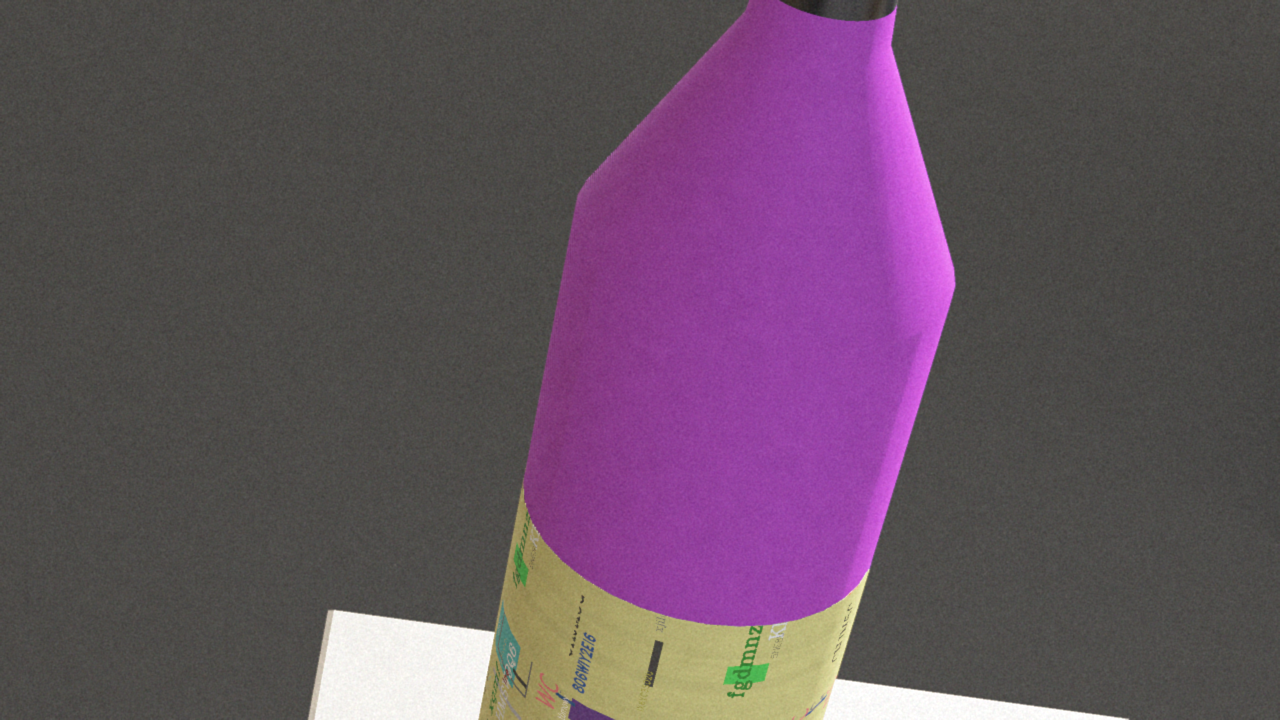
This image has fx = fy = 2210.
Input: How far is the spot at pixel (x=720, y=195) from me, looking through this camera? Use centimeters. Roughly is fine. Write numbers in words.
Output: forty-six centimetres
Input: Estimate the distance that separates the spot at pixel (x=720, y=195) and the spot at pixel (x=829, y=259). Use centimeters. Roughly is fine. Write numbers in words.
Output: three centimetres
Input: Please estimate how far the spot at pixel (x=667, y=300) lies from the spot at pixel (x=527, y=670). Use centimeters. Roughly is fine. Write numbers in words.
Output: twelve centimetres
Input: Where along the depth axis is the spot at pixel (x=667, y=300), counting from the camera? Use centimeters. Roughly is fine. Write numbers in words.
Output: forty-seven centimetres
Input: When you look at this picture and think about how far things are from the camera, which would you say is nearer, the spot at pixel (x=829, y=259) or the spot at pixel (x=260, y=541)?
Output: the spot at pixel (x=829, y=259)
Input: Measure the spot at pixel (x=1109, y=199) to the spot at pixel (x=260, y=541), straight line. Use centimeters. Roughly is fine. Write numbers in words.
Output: one hundred thirty-three centimetres
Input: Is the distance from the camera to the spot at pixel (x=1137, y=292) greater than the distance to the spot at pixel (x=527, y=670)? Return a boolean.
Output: true
